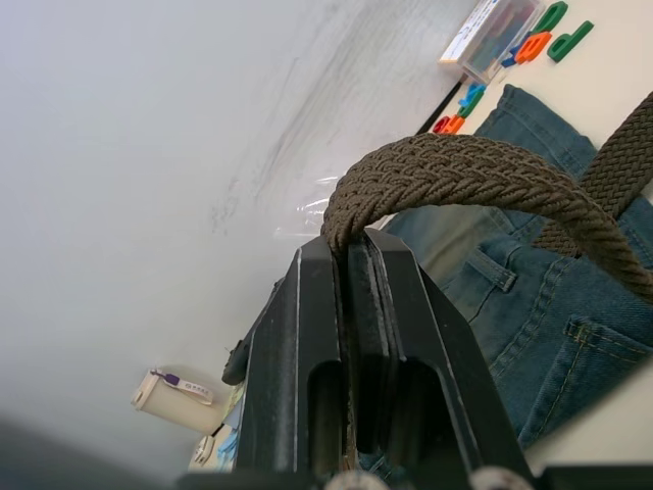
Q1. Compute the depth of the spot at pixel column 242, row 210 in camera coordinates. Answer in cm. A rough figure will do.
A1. Roughly 72 cm from the viewpoint.

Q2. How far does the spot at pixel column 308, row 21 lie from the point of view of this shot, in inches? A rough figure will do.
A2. Somewhere near 24 in.

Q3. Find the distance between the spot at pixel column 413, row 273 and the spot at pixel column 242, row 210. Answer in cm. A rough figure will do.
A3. Just about 67 cm.

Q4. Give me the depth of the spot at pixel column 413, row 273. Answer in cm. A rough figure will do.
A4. 7 cm or so.

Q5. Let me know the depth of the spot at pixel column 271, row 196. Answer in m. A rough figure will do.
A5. The camera is 0.71 m from the spot at pixel column 271, row 196.

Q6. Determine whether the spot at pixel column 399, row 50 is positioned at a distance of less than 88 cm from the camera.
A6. Yep.

